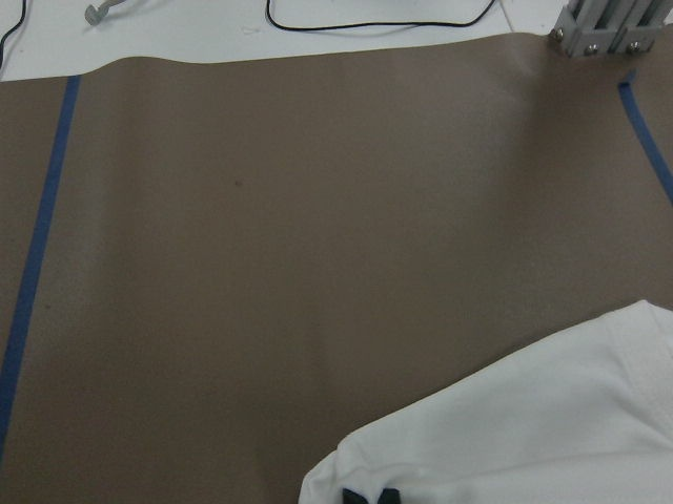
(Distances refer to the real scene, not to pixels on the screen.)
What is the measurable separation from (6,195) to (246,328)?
0.187 metres

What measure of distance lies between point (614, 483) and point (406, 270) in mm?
146

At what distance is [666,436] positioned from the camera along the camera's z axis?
0.240 meters

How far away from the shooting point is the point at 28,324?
27.3cm

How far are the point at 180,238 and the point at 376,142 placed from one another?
14.4cm

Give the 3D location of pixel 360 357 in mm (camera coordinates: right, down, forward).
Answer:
(12, 55, 262)

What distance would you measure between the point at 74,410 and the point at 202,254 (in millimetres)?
106

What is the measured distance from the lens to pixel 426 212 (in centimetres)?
30.6

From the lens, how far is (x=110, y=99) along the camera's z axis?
0.353 meters

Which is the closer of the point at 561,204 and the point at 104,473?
the point at 104,473

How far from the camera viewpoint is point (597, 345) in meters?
0.262

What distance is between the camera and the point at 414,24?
21.56 inches

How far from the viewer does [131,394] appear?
25.4 centimetres

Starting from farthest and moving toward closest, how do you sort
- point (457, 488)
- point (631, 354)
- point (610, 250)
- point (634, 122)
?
1. point (634, 122)
2. point (610, 250)
3. point (631, 354)
4. point (457, 488)

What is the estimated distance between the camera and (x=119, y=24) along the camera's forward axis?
553 millimetres

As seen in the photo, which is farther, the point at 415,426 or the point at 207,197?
the point at 207,197

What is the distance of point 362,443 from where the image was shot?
0.239m

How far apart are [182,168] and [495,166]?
207mm

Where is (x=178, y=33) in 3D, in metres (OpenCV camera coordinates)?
(-0.177, -0.248, 0.545)

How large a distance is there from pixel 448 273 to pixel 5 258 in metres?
0.264

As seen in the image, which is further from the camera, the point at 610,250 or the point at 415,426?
the point at 610,250

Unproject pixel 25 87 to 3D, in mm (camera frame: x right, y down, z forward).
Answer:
(-231, -124, 360)

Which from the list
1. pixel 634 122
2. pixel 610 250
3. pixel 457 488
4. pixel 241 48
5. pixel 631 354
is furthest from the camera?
pixel 241 48
